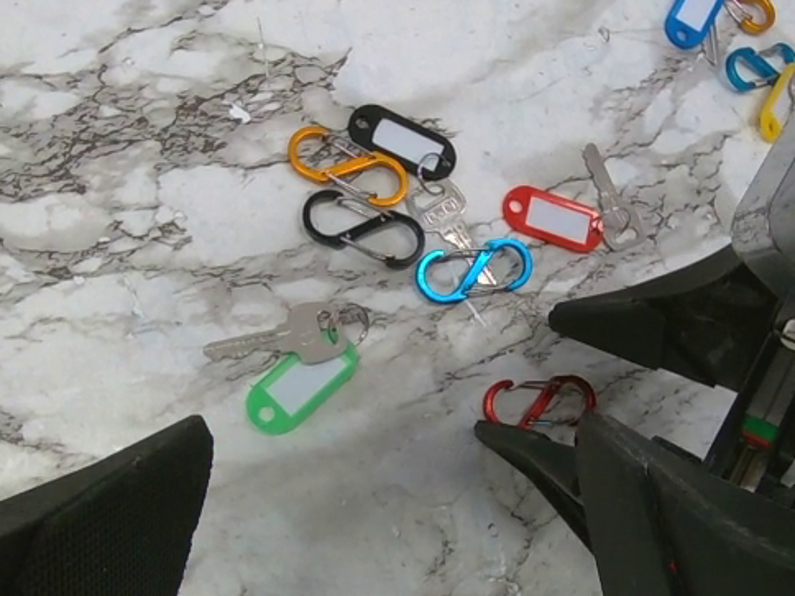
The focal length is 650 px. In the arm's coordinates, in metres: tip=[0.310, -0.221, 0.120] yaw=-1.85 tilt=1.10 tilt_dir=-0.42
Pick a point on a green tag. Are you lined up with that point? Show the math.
Green tag: at (289, 394)
Going straight down, the gripper lands at: (331, 453)
Offset right in the picture ≈ -0.017 m
Offset up in the picture ≈ 0.021 m
Picture right, in the arm's axes = (cos(yaw), sin(yaw)) = (cos(-1.85), sin(-1.85)) = (-0.276, -0.961)
Picture up, in the arm's axes = (-sin(yaw), cos(yaw)) = (0.961, -0.276)
Move = offset right × picture right + offset up × picture up = -0.017 × (-0.276, -0.961) + 0.021 × (0.961, -0.276) = (0.025, 0.011) m
Target = tip + move = (0.310, -0.221) + (0.025, 0.011) = (0.335, -0.210) m
Distance to move = √(0.025² + 0.011²) = 0.027 m
Lined up (within 0.02 m)? 0.027 ≥ 0.02, so no
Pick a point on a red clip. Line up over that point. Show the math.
Red clip: at (552, 386)
Going straight down, the gripper lands at: (331, 453)
Offset right in the picture ≈ 0.093 m
Offset up in the picture ≈ 0.029 m
Picture right, in the arm's axes = (cos(yaw), sin(yaw)) = (cos(-1.85), sin(-1.85)) = (-0.276, -0.961)
Picture up, in the arm's axes = (-sin(yaw), cos(yaw)) = (0.961, -0.276)
Move = offset right × picture right + offset up × picture up = 0.093 × (-0.276, -0.961) + 0.029 × (0.961, -0.276) = (0.002, -0.097) m
Target = tip + move = (0.310, -0.221) + (0.002, -0.097) = (0.312, -0.318) m
Distance to move = √(0.002² + (-0.097)²) = 0.097 m
Lined up already (within 0.02 m)? 0.097 ≥ 0.02, so no
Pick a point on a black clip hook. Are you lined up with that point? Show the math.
Black clip hook: at (380, 219)
Going straight down, the gripper lands at: (331, 453)
Offset right in the picture ≈ 0.016 m
Offset up in the picture ≈ 0.094 m
Picture right, in the arm's axes = (cos(yaw), sin(yaw)) = (cos(-1.85), sin(-1.85)) = (-0.276, -0.961)
Picture up, in the arm's axes = (-sin(yaw), cos(yaw)) = (0.961, -0.276)
Move = offset right × picture right + offset up × picture up = 0.016 × (-0.276, -0.961) + 0.094 × (0.961, -0.276) = (0.086, -0.041) m
Target = tip + move = (0.310, -0.221) + (0.086, -0.041) = (0.396, -0.262) m
Distance to move = √(0.086² + (-0.041)²) = 0.095 m
Lined up (within 0.02 m)? 0.095 ≥ 0.02, so no
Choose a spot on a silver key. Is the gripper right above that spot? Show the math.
Silver key: at (299, 334)
Going straight down, the gripper lands at: (331, 453)
Offset right in the picture ≈ -0.014 m
Offset up in the picture ≈ 0.045 m
Picture right, in the arm's axes = (cos(yaw), sin(yaw)) = (cos(-1.85), sin(-1.85)) = (-0.276, -0.961)
Picture up, in the arm's axes = (-sin(yaw), cos(yaw)) = (0.961, -0.276)
Move = offset right × picture right + offset up × picture up = -0.014 × (-0.276, -0.961) + 0.045 × (0.961, -0.276) = (0.047, 0.001) m
Target = tip + move = (0.310, -0.221) + (0.047, 0.001) = (0.357, -0.220) m
Distance to move = √(0.047² + 0.001²) = 0.047 m
Lined up (within 0.02 m)? 0.047 ≥ 0.02, so no
